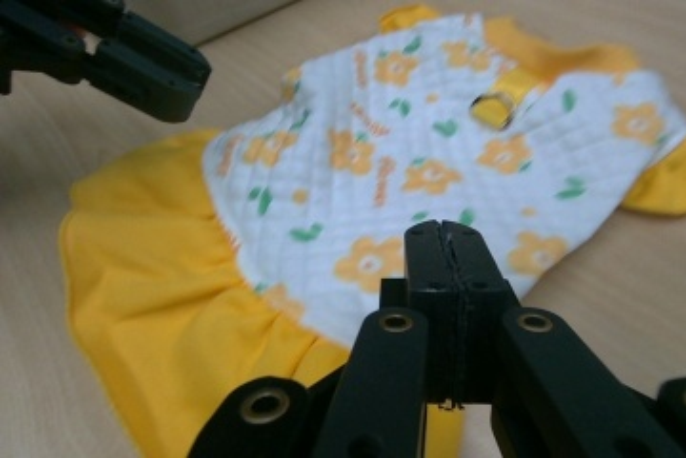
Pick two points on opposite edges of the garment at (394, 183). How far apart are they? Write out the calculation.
Real size ≈ 31.0 cm
Edge pixels: (76, 339), (638, 64)
Apparent size = √((638 - 76)² + (339 - 64)²) = 626 px
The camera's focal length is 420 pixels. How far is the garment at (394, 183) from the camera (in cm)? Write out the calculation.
Depth = focal length × real size / apparent size = 420 × 31.0 / 626 = 20.8 cm
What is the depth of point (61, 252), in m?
0.19
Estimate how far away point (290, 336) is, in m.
0.17
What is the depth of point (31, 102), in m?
0.29
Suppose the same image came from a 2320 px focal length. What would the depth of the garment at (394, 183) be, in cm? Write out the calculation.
Depth = focal length × real size / apparent size = 2320 × 31.0 / 626 = 114.9 cm
